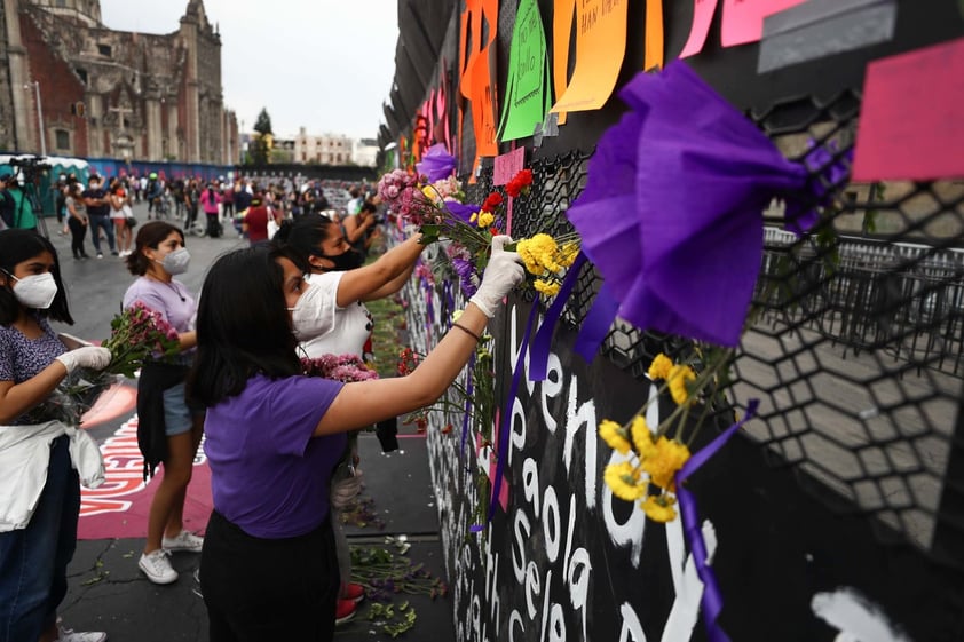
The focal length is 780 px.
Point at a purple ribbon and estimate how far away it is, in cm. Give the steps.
Position in the image: (507, 417)
Opposite edges: (475, 531), (532, 302)
Span in the image = sqrt((532 - 475)**2 + (531 - 302)**2) = 236 px
True span ~ 36.0 cm
Distance = focal length * true span / span in the image = 780 * 36.0 / 236 = 119.0 cm
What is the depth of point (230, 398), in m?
1.28
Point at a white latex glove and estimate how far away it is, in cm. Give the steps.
Position in the image: (498, 277)
Opposite edges: (486, 315), (511, 239)
Span in the image = sqrt((511 - 486)**2 + (315 - 239)**2) = 80 px
True span ~ 11.4 cm
Distance = focal length * true span / span in the image = 780 * 11.4 / 80 = 111.2 cm
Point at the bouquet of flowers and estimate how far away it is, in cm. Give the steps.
Position in the image: (124, 362)
Opposite edges: (31, 422), (165, 321)
Span in the image = sqrt((165 - 31)**2 + (422 - 321)**2) = 168 px
True span ~ 42.2 cm
Distance = focal length * true span / span in the image = 780 * 42.2 / 168 = 195.9 cm
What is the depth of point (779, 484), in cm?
61.5
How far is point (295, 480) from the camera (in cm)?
135.6
